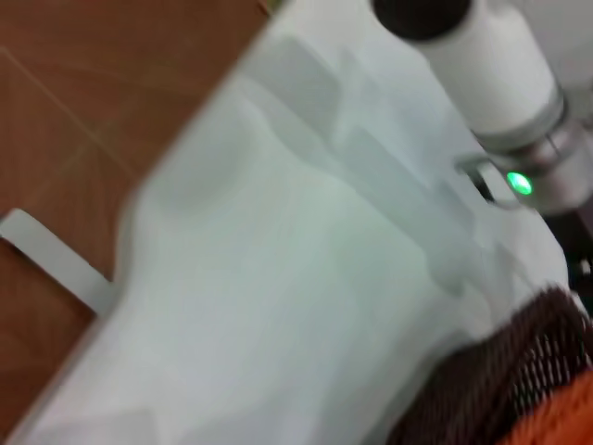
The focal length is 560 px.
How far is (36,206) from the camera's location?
9.45 inches

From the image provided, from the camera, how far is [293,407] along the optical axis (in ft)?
1.007

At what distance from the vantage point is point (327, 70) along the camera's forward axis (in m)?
0.409

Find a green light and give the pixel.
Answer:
(519,182)

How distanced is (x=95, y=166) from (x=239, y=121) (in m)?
0.098

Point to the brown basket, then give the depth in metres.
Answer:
(500, 380), 0.297 metres

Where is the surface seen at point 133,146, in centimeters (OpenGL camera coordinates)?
(-8.4, 3.8, -28.0)

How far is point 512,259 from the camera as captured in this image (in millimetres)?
532

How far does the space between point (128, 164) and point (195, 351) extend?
3.82 inches

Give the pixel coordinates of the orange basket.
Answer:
[567, 419]

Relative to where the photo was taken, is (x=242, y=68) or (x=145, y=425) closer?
(x=145, y=425)

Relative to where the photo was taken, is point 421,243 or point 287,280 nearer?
point 287,280

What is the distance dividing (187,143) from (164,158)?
0.063 feet

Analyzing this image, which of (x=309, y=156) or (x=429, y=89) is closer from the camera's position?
(x=309, y=156)

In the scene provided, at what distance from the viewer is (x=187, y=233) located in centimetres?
28.9

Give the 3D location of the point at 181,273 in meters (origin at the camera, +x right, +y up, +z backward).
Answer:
(-0.061, -0.025, -0.280)

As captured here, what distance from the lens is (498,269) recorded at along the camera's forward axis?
0.503m

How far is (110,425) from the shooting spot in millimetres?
238

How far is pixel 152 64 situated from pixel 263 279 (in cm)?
13.1

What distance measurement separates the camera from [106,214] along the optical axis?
26.1 centimetres
